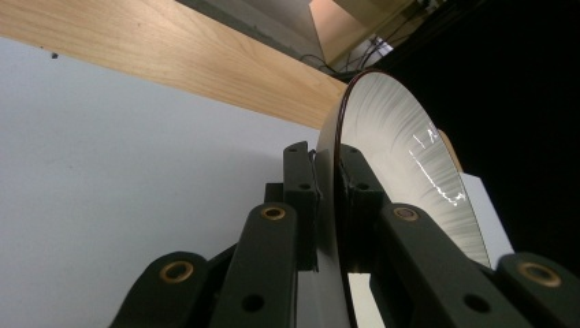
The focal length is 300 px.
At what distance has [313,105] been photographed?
300 millimetres

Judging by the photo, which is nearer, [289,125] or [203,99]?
[203,99]

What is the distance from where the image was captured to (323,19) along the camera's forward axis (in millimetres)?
2294

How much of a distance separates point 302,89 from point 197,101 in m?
0.145

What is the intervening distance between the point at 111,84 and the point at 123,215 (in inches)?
2.65

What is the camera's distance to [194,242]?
0.458 feet

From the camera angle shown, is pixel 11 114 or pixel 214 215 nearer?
pixel 11 114

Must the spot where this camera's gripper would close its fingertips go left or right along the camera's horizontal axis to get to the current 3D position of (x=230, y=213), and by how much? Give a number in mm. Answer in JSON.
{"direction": "left", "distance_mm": 42}

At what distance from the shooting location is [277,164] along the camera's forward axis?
7.77 inches

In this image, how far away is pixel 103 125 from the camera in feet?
0.442

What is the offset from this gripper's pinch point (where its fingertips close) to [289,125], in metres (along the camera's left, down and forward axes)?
(0.010, -0.032, 0.113)

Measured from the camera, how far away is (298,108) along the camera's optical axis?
28.1cm

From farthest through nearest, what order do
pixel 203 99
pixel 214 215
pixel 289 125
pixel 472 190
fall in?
pixel 472 190
pixel 289 125
pixel 203 99
pixel 214 215

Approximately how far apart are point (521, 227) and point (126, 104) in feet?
4.576

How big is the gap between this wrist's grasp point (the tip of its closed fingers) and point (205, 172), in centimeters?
7.3

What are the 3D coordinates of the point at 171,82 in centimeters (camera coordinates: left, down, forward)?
(7.8, -5.4, 19.5)

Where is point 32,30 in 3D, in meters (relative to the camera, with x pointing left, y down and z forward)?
(0.132, -0.068, 0.151)

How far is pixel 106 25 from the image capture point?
0.180m

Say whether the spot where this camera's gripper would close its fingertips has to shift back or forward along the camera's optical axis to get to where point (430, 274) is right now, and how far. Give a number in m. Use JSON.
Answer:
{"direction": "back", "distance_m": 0.057}

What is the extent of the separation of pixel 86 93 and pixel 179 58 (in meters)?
0.085

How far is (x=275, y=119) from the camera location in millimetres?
217

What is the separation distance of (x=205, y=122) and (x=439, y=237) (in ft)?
0.465

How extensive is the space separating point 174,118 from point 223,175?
41 mm

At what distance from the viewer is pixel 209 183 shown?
158 millimetres

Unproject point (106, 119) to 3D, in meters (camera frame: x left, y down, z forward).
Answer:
(0.085, -0.021, 0.137)

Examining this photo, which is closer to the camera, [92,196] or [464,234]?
[92,196]

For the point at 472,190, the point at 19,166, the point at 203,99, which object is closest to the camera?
the point at 19,166
